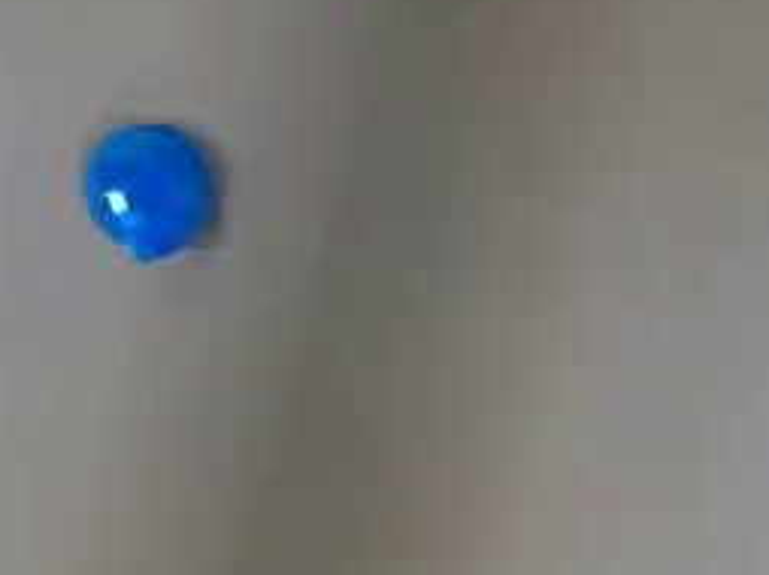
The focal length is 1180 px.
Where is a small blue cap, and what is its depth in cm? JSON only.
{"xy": [149, 192], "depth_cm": 56.6}
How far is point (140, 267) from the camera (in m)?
0.61
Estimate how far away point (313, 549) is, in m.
0.62
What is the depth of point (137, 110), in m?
0.60
